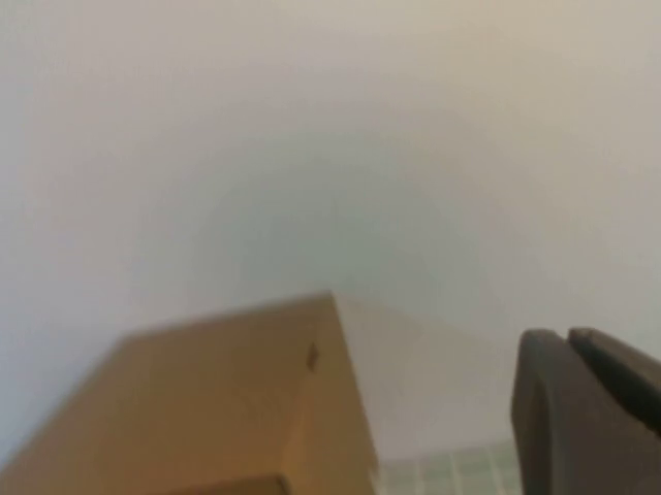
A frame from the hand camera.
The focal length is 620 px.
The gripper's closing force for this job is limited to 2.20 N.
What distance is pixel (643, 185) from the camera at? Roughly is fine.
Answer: about 26 inches
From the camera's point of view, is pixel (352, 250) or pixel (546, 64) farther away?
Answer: pixel (352, 250)
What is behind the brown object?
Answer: A pale, plain wall is behind the brown object.
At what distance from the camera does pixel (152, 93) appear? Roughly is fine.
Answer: about 26 inches
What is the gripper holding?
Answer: Nothing
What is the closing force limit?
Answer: 2.20 N
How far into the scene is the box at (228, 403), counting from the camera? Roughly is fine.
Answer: about 21 inches
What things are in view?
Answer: A brown box-like object, a pale wall, a strip of pale tile-like pattern and a dark grey object at the right edge are in view.
